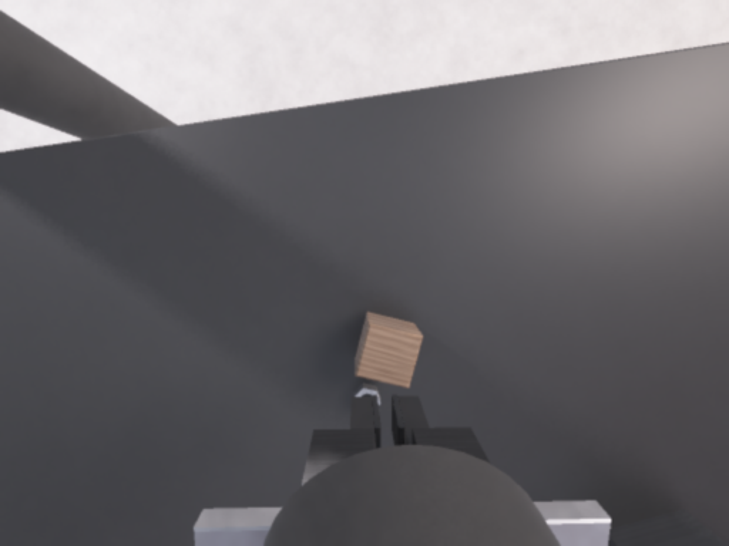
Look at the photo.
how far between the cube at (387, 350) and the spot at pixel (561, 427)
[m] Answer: 0.147 m
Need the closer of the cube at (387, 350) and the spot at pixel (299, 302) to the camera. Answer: the cube at (387, 350)
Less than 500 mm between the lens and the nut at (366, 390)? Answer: yes
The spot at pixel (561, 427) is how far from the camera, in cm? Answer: 23.6 cm
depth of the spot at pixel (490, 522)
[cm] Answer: 5.2 cm
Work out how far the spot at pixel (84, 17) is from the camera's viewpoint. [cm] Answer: 76.2 cm
